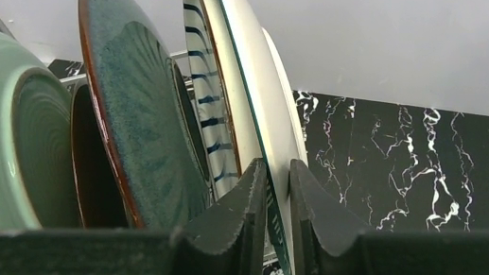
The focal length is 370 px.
Which way, and how far, should the hand shift sideways to be centered on the teal plate near (136, 108)? Roughly is fine.
Answer: left by 6 centimeters
Do you know how far the fingertips are from the pale green plate near (13, 145)? Roughly is fine.
Answer: 14 centimeters
Along the line the hand is pointing, how far ahead of the fingertips does the teal plate near (136, 108) lie? Roughly is fine.
Answer: 3 centimeters
